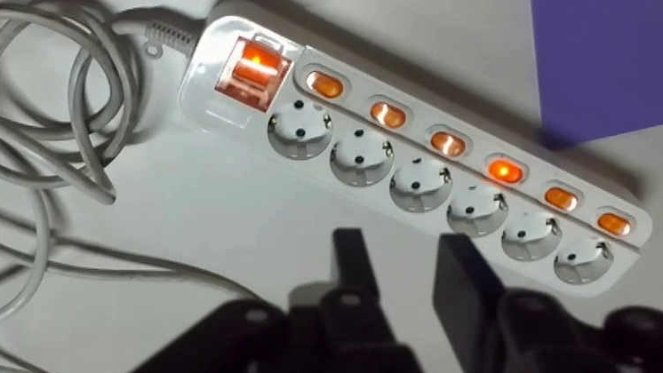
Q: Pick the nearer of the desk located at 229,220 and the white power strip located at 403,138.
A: The white power strip.
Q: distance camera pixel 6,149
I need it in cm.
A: Approx. 42.4 cm.
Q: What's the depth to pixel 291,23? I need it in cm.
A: Approx. 38.0 cm.
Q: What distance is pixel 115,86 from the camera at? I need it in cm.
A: Approx. 39.4 cm.
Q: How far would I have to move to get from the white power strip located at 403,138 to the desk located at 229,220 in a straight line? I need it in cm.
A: Approx. 14.4 cm.
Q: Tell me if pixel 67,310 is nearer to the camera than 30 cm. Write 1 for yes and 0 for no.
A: 0
